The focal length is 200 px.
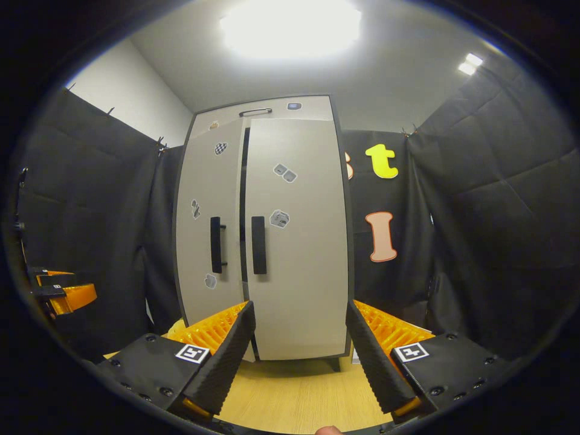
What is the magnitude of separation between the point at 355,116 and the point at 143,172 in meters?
1.663

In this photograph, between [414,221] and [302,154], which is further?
[414,221]

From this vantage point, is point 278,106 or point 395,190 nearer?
point 278,106

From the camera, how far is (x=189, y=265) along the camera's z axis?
49.1 cm

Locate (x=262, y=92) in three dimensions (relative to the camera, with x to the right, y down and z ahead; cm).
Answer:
(-31.9, -152.6, 166.1)

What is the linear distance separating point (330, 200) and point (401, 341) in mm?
439

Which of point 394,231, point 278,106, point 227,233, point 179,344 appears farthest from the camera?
point 394,231

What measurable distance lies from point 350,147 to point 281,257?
3.369 ft

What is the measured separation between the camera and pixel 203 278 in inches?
18.49

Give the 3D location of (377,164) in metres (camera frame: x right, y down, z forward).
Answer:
(0.545, -0.380, 1.087)

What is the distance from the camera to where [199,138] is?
0.558 metres

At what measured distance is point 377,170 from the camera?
107.7 cm

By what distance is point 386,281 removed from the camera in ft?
3.072

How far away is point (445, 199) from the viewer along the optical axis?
2.497ft

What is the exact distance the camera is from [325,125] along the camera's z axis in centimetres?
52.5

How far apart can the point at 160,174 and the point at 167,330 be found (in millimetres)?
1044

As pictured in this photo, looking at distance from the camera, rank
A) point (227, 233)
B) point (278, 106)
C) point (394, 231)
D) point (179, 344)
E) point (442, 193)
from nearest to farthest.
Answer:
point (179, 344)
point (227, 233)
point (278, 106)
point (442, 193)
point (394, 231)

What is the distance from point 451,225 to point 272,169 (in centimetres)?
90.8

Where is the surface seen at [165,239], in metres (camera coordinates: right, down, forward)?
(-0.686, 0.131, 0.905)

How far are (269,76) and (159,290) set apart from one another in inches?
86.57

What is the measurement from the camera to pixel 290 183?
486mm

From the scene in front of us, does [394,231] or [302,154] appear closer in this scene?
[302,154]

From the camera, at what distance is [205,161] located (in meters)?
0.526
